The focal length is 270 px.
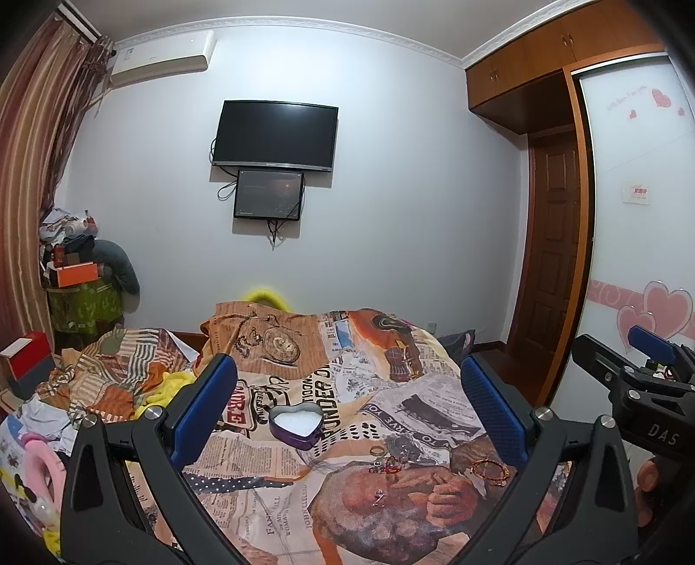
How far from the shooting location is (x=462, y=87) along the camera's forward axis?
1617 mm

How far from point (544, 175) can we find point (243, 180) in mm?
2267

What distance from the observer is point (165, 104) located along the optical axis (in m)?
1.166

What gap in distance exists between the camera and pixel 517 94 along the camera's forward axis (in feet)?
3.875

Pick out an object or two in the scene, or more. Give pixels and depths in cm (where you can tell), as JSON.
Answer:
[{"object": "purple heart-shaped box", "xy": [296, 426], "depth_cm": 40.7}, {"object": "printed bedspread", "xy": [330, 513]}, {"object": "television", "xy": [276, 135], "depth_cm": 135.7}, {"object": "tiny stud", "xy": [379, 496], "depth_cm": 23.0}, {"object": "red box", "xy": [26, 361]}, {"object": "red-and-gold bracelet", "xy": [491, 472]}]

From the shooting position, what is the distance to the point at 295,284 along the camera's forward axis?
163.4 centimetres

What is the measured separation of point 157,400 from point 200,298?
1150mm

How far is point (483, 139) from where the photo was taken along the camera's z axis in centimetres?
175.0

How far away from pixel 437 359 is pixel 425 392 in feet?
0.831

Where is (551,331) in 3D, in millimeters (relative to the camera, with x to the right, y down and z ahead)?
(1554, 393, 1589)

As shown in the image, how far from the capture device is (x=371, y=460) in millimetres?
311

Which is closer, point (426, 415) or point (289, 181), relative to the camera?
point (426, 415)

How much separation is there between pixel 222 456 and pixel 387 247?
5.129 ft

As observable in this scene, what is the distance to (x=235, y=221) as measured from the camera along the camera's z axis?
4.813ft

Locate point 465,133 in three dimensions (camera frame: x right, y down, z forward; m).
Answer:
(0.907, -1.136, 1.704)

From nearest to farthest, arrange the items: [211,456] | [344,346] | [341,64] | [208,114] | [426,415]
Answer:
[211,456] < [426,415] < [344,346] < [208,114] < [341,64]

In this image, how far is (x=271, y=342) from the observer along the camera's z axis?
0.777 metres

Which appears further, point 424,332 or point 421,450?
point 424,332
